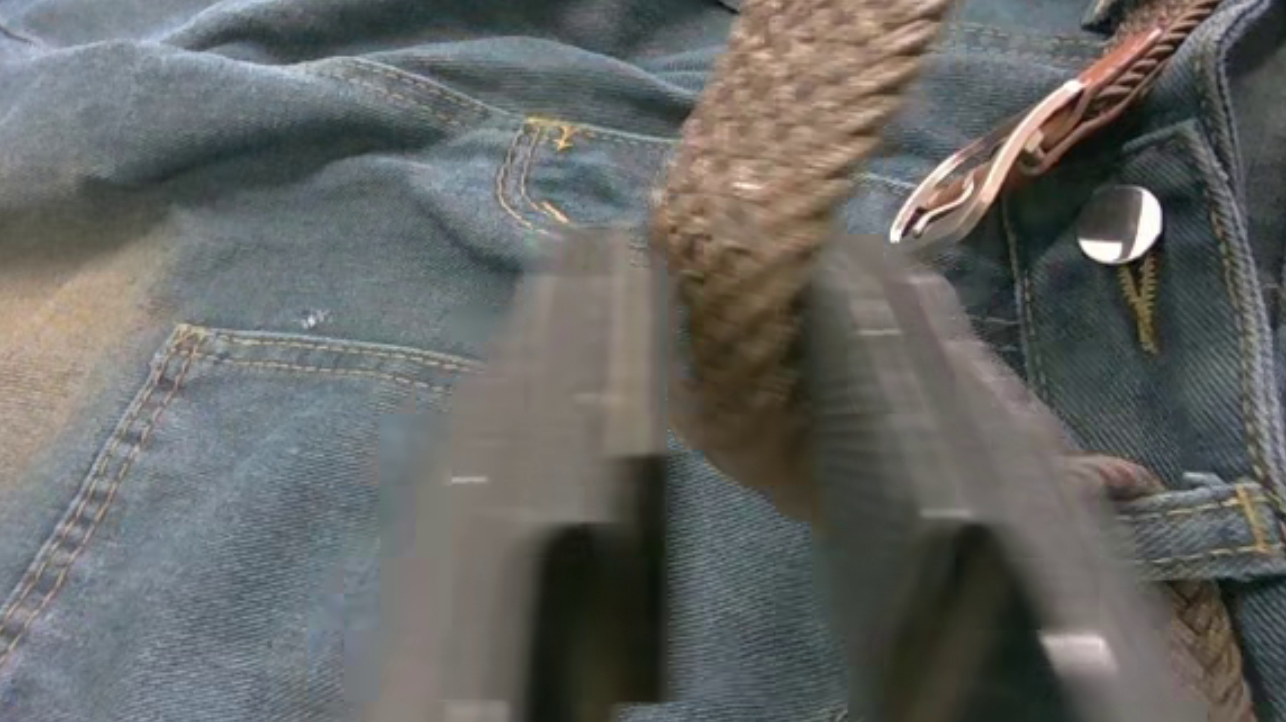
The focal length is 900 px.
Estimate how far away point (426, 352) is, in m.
0.230
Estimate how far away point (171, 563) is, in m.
0.206
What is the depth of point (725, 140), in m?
0.108
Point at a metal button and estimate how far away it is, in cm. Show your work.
Position in the image: (1120, 223)
Endpoints: (1078, 226), (1161, 226)
Span in the image = 1161 − 1078 = 83 px
Real span ≈ 1.6 cm
Distance from the camera = focal length × real span / span in the image = 900 × 1.6 / 83 = 17.3 cm
